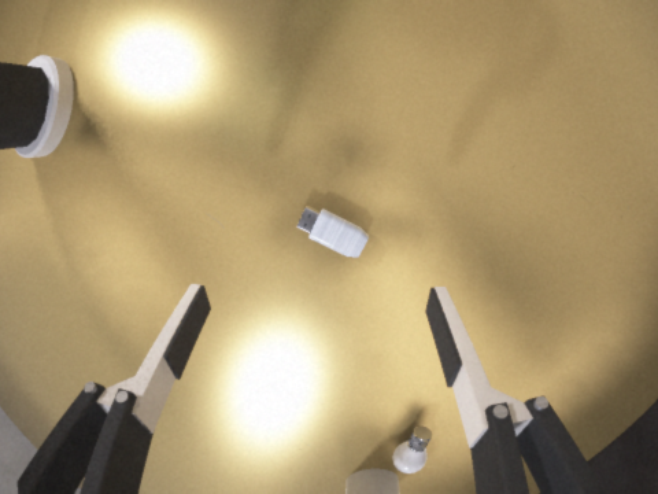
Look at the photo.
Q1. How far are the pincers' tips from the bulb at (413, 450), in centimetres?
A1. 18.3 cm.

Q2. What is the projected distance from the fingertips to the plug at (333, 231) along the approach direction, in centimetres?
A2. 5.5 cm.

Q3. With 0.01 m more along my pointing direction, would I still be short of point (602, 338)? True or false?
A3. True.

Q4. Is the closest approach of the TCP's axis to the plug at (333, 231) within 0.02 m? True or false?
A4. True.

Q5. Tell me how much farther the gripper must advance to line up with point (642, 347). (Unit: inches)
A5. 1.0 in.

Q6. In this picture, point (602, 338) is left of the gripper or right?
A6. Right.

